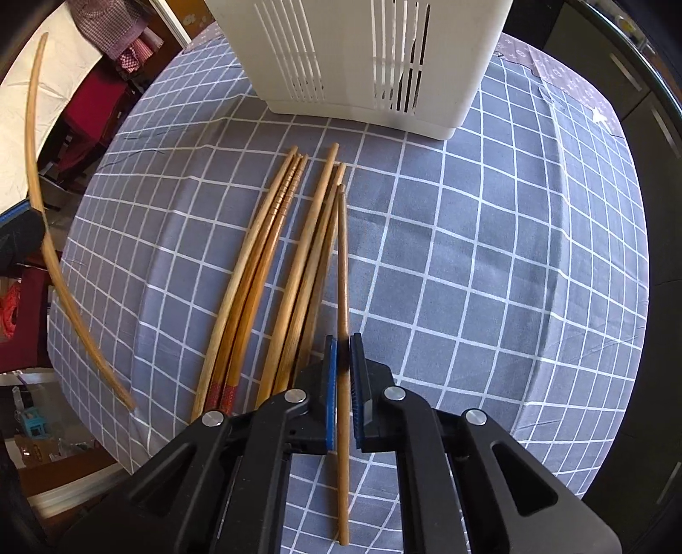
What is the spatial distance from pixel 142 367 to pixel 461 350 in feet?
0.695

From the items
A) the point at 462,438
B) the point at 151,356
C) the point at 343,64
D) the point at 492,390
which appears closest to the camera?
the point at 462,438

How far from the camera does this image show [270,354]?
5.25 inches

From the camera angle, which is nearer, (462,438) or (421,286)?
(462,438)

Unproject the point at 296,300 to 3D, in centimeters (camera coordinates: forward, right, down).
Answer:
(13.8, -2.2, 1.0)

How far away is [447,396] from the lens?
124 mm

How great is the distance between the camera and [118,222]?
16.7cm

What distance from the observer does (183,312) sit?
147 mm

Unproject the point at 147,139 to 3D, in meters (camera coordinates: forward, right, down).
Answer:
(0.178, -0.187, -0.139)

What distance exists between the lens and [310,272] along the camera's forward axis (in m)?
0.138

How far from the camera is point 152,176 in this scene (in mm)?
168

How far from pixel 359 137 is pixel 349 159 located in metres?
0.019

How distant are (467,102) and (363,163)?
0.072 metres

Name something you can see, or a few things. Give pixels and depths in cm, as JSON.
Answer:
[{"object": "checked tablecloth", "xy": [490, 264], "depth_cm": 13.0}, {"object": "white utensil caddy", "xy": [367, 56], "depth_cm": 9.0}]

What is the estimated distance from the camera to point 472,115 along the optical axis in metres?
0.143

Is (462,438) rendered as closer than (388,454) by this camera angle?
Yes

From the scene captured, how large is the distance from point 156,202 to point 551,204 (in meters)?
0.287

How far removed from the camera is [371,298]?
0.135m
